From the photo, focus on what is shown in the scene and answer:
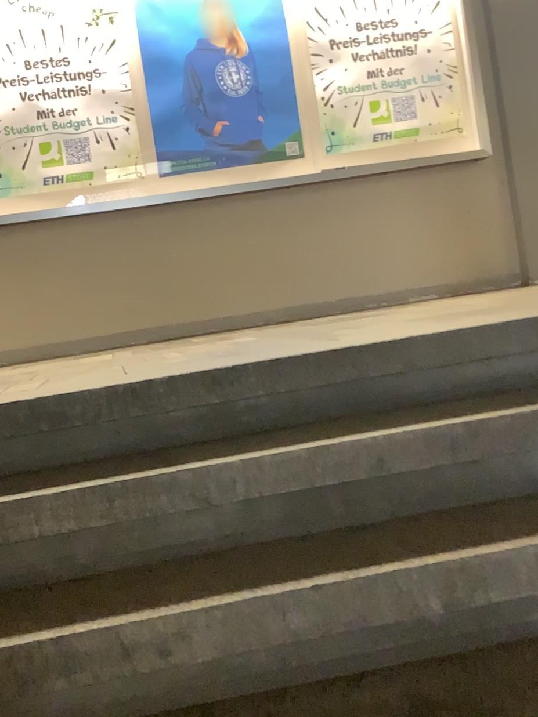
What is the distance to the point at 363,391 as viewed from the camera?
2095 mm

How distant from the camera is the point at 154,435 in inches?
79.8

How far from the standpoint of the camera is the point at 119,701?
4.80 ft

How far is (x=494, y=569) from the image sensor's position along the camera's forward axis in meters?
1.54

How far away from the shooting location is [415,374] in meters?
2.12

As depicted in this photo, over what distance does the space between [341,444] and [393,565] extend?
337mm

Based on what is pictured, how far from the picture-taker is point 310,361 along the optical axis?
2091mm

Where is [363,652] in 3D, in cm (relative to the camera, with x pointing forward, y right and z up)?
(153, 15, -48)

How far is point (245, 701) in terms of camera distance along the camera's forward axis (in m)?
1.46

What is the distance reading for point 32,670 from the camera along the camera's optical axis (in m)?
1.42

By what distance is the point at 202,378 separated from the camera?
2044mm

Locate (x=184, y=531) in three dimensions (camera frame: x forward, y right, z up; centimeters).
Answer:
(176, -16, -33)

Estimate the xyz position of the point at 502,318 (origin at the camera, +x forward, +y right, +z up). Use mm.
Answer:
(2202, 549, 96)
